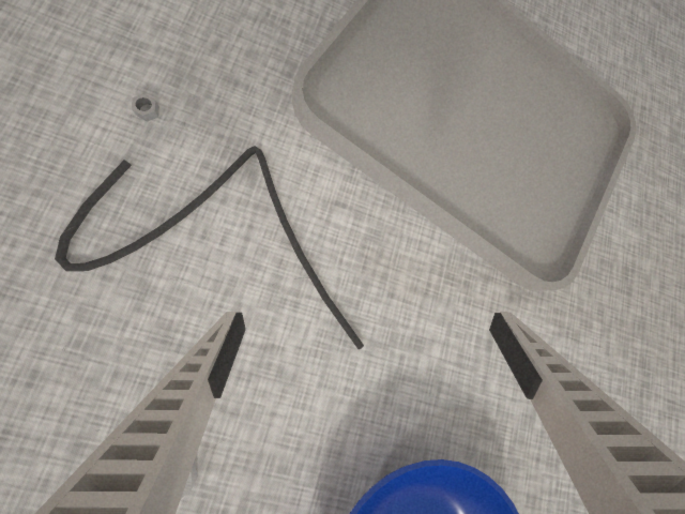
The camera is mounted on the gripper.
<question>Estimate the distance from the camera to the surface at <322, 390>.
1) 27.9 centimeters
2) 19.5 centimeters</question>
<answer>2)</answer>
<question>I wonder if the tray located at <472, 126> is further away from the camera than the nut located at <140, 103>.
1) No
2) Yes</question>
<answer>2)</answer>
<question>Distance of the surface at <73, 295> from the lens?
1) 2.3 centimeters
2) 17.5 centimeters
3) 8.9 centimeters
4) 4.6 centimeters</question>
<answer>2)</answer>
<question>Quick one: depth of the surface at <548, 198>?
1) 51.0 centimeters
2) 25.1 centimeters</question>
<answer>2)</answer>
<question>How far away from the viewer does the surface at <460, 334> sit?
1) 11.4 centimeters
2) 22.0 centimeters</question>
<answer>2)</answer>
